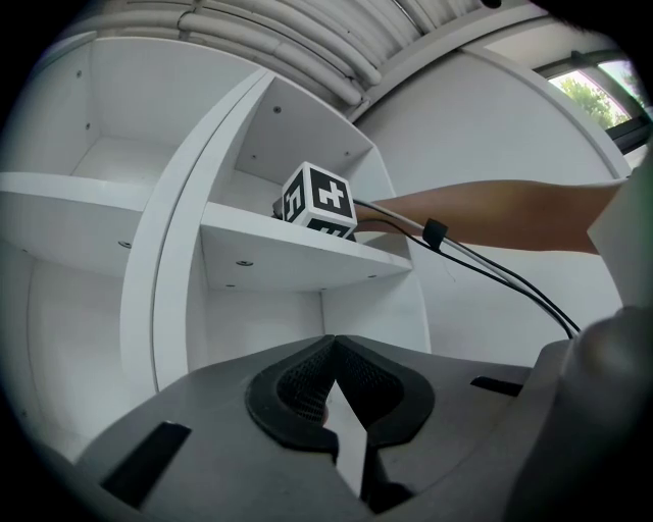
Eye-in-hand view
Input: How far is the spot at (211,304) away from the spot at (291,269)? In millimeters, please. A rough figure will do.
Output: The spot at (211,304) and the spot at (291,269) sit about 193 mm from each other.
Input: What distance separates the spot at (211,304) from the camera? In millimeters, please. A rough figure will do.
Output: The range from the camera to the spot at (211,304) is 226 mm.
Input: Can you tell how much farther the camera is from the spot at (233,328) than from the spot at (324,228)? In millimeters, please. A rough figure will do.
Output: The spot at (233,328) sits deeper in the scene than the spot at (324,228), by 82 mm.
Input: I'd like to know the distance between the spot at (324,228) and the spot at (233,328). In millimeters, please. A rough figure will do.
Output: Taking depth into account, the spot at (324,228) and the spot at (233,328) are 245 mm apart.
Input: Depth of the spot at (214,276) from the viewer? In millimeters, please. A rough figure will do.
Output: The distance between the camera and the spot at (214,276) comes out to 158 mm.
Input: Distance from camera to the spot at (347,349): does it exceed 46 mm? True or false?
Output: True.
